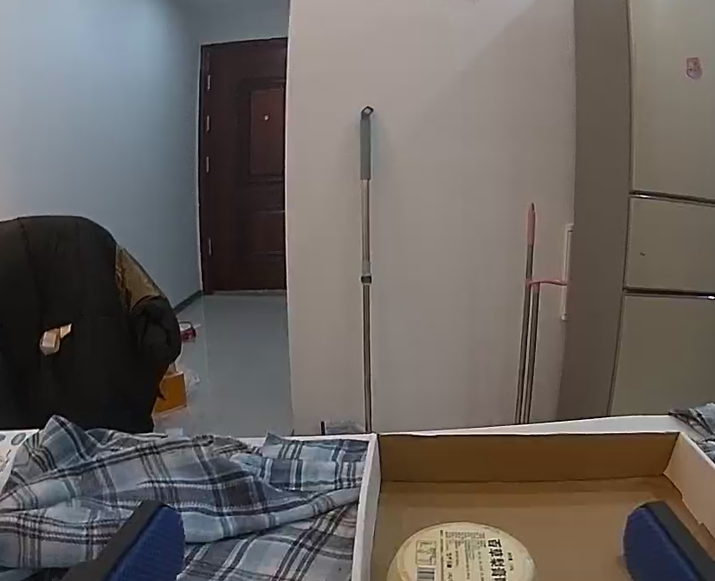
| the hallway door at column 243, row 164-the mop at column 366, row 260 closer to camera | The mop. |
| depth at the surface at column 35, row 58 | 2.0m. |
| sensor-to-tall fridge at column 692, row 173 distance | 1.2m. |
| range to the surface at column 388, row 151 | 1.7m. |
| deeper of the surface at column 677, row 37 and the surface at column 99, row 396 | The surface at column 99, row 396. |
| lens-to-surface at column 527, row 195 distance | 1.7m. |
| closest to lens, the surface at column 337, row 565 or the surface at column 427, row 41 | The surface at column 337, row 565. |
